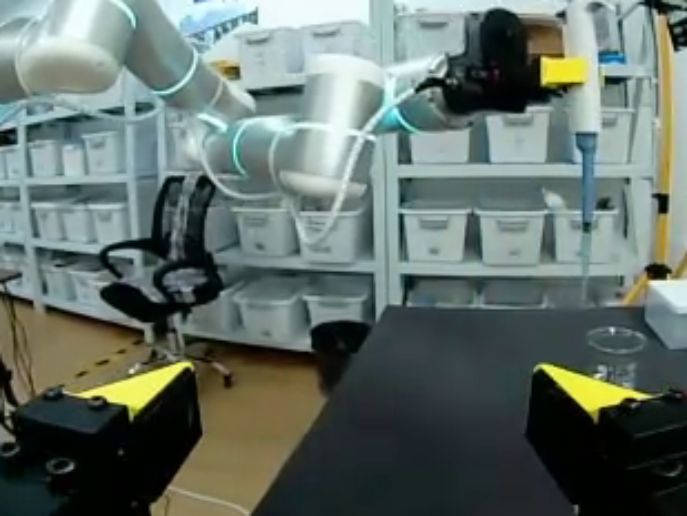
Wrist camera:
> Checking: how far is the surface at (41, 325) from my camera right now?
269.2 cm
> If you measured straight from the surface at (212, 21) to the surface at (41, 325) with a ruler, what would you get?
231.0 cm
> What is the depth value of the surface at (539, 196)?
207.7 cm
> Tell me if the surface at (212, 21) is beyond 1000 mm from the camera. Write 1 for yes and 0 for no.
1
